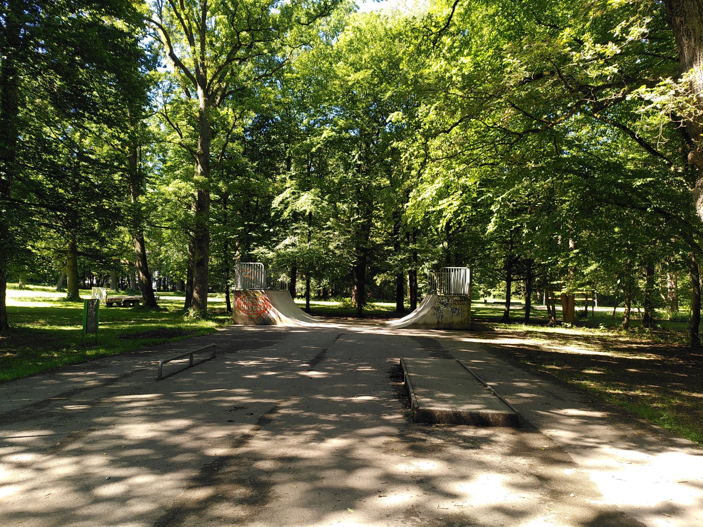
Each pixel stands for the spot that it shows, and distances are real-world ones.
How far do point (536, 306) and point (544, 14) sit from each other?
1849 inches

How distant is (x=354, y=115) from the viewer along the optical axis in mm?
24828

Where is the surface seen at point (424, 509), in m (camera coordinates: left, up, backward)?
(-0.58, -1.97, -3.08)

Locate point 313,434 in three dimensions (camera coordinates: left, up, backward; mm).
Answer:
(457, -2070, -4672)

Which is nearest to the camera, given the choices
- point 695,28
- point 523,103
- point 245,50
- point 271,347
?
point 695,28

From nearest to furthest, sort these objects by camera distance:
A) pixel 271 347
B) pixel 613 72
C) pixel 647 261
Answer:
pixel 613 72 < pixel 271 347 < pixel 647 261

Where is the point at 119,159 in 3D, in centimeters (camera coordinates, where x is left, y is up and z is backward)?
(694, 312, -1158)

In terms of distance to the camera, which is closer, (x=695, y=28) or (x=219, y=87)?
(x=695, y=28)

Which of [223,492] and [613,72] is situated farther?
[613,72]

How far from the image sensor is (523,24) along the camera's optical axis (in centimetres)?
1174

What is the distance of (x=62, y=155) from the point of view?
10.3 metres

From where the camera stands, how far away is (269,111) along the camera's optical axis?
22.0 metres

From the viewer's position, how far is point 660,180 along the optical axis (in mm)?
10047

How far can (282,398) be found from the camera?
620 cm

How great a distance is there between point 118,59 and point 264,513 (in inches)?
449

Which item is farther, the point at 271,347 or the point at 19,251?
the point at 271,347

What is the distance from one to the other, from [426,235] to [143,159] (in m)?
19.6

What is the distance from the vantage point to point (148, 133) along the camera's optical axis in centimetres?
1528

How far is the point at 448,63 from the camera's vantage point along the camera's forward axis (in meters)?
12.0

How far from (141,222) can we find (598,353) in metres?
14.7

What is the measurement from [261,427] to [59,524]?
2293mm

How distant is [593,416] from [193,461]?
17.9 ft

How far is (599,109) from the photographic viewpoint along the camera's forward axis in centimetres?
846
